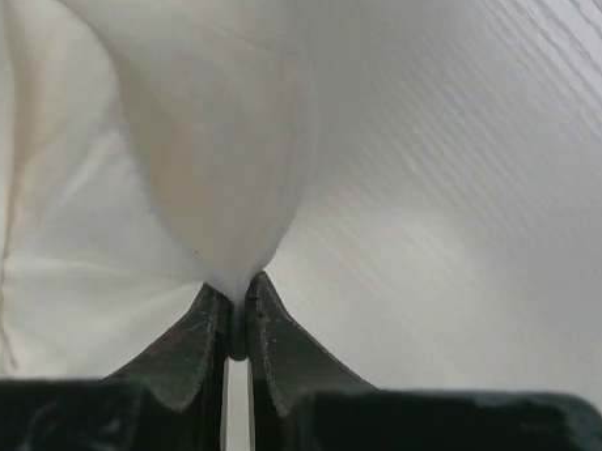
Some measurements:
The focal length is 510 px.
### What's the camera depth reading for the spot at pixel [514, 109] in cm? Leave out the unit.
17.0

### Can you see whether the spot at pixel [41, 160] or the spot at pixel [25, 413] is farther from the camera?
spot at pixel [41, 160]

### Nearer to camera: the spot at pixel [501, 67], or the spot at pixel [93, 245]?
spot at pixel [501, 67]

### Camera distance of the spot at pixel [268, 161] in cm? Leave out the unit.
19.2

